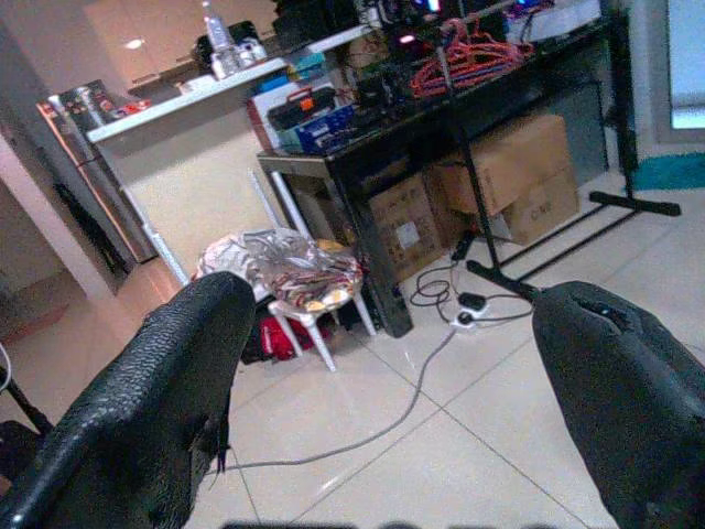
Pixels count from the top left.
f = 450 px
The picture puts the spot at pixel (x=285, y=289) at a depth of 1.42m.
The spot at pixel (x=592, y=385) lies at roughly 0.08m from the camera.
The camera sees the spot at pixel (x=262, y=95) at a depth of 1.69m.
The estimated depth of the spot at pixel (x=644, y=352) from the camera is 0.07m.
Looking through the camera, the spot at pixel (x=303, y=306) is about 1.43m away.
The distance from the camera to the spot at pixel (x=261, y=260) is 1.50m.
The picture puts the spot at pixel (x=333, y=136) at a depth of 1.52m.
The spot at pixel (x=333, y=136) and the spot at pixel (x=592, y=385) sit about 1.51m from each other.
